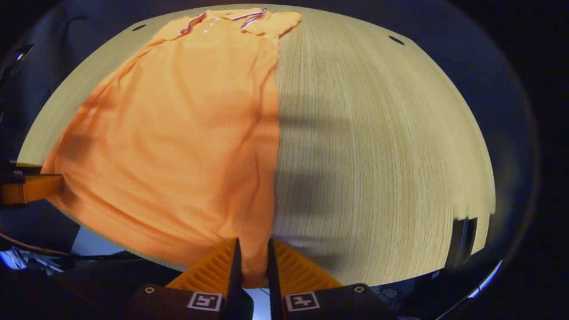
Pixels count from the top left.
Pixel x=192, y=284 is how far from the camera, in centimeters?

Estimated at 7.0cm.

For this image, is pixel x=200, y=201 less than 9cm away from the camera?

No

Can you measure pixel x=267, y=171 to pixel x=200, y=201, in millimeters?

60mm or so.

